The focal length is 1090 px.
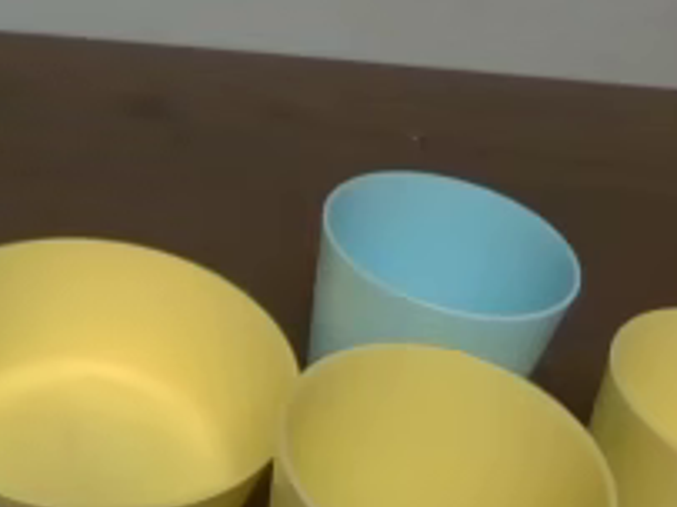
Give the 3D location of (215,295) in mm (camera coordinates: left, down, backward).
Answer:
(40, 13, -345)

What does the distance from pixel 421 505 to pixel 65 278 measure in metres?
0.134

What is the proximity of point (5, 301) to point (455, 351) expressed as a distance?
0.147m

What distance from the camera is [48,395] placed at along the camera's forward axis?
0.352m

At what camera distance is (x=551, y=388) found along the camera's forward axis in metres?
0.418

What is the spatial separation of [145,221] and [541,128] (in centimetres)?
26.0

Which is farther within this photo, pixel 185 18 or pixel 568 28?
pixel 568 28

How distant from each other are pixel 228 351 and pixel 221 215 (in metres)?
0.134

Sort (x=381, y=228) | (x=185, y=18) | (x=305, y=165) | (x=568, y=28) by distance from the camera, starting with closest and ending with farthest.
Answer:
1. (x=381, y=228)
2. (x=305, y=165)
3. (x=185, y=18)
4. (x=568, y=28)

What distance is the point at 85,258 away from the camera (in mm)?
345

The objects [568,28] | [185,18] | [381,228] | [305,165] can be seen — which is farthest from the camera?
[568,28]

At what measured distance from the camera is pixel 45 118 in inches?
19.98

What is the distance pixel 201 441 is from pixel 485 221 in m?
0.115

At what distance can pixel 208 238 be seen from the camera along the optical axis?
452 mm

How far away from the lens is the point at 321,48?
62.7 cm

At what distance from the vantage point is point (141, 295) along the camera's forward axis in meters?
0.354

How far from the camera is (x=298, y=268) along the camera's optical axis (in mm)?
450

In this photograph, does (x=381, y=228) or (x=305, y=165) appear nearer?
(x=381, y=228)

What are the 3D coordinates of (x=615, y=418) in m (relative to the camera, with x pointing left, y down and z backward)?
(-0.067, 0.041, -0.284)

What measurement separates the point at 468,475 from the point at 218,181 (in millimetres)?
241

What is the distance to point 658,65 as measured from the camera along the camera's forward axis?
2.237 ft

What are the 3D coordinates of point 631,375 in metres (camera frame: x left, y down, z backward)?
(-0.079, 0.033, -0.313)
